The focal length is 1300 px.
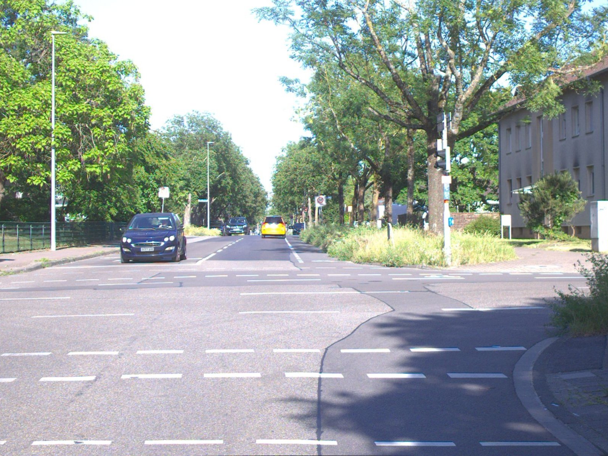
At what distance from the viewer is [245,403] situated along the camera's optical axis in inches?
391

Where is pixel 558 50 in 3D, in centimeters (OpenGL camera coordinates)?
(709, 491, -3632)

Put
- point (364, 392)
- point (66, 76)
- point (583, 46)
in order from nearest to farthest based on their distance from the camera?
point (364, 392) < point (583, 46) < point (66, 76)

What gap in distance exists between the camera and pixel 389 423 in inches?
357

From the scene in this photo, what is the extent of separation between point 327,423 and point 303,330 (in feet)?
21.6

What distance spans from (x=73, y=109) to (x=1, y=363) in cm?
4054

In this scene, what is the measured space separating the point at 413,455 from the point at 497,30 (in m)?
28.1

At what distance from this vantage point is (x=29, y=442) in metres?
8.30

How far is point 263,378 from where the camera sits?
37.2 ft

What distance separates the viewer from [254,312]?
18947 mm

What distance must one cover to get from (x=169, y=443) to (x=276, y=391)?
2.35 metres

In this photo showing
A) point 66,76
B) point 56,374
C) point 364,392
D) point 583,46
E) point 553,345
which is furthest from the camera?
point 66,76

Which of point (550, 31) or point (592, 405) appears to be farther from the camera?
point (550, 31)

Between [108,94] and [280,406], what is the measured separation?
4848cm

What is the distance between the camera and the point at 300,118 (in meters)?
74.6

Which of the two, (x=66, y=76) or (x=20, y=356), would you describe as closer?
(x=20, y=356)

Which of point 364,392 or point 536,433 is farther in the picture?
point 364,392

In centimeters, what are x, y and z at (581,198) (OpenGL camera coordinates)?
(987, 103, -4644)

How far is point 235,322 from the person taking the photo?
16855 millimetres

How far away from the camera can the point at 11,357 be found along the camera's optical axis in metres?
13.3

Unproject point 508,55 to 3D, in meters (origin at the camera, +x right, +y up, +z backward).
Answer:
(5.58, 4.68, -35.54)

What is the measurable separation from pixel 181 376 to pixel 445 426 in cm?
304

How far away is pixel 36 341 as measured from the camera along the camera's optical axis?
14.7 m
